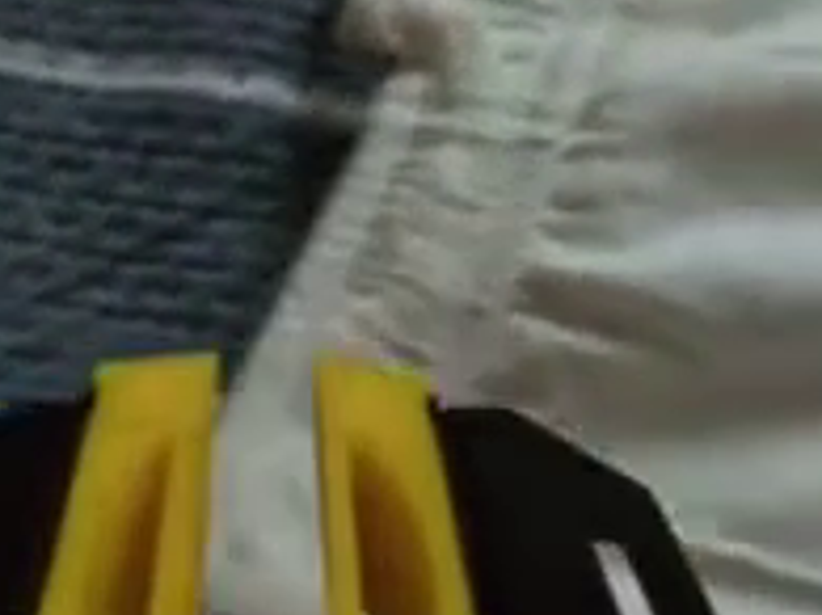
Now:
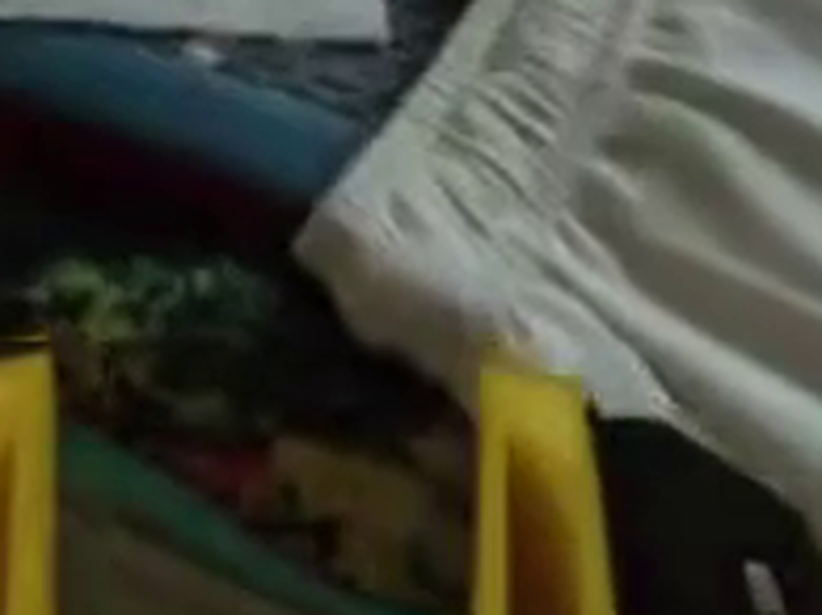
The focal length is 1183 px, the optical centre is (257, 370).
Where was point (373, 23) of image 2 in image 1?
out of view
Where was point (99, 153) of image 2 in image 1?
out of view
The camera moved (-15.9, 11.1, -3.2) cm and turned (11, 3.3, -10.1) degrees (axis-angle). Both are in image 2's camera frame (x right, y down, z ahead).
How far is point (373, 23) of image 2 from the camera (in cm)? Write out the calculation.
Match in image 1: out of view, so can't triangulate
Depth ≈ 36.2 cm
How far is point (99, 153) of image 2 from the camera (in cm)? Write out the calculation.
Match in image 1: out of view, so can't triangulate
Depth ≈ 33.4 cm
